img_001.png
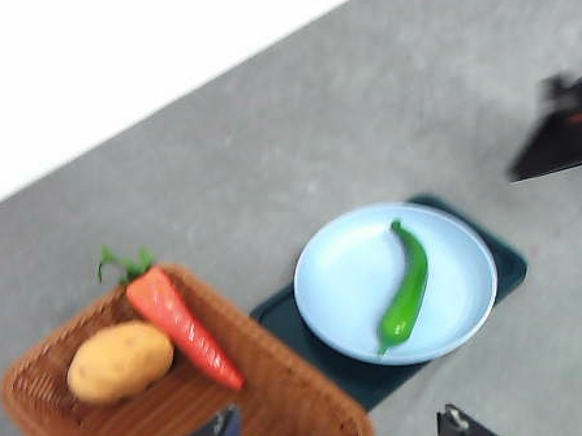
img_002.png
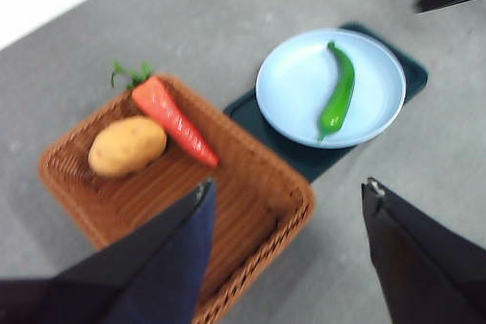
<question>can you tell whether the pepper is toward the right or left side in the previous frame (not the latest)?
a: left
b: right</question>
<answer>b</answer>
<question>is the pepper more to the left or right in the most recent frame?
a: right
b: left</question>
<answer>a</answer>
